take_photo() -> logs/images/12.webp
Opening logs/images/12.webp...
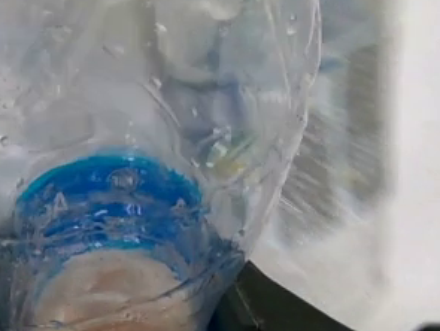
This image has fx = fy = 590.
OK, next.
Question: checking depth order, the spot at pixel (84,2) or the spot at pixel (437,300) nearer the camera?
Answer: the spot at pixel (84,2)

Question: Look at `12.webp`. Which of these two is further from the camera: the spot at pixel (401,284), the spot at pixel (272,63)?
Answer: the spot at pixel (401,284)

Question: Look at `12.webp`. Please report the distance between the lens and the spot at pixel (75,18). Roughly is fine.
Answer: 0.19 m

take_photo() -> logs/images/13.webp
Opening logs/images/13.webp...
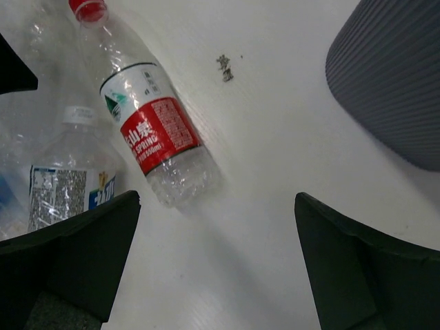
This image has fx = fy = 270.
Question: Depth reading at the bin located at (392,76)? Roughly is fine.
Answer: 0.19 m

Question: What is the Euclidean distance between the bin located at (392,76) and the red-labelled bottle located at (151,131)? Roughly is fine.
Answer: 0.19 m

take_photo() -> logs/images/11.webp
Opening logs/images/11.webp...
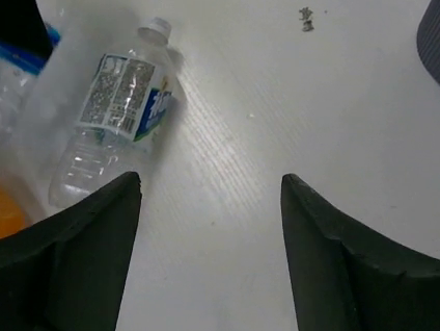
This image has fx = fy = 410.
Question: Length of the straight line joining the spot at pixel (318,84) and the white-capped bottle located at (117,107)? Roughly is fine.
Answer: 0.19 m

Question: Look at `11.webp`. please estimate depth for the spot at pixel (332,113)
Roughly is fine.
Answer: 0.39 m

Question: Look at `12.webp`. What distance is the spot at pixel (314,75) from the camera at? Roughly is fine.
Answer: 0.26 m

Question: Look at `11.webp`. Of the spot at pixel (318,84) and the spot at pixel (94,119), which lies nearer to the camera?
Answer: the spot at pixel (94,119)

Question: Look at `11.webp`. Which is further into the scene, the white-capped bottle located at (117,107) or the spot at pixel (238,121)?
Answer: the spot at pixel (238,121)

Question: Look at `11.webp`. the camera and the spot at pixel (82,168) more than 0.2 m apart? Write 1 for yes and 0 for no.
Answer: 1

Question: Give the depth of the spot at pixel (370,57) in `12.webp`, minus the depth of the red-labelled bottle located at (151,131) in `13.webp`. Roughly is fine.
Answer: 0.04 m

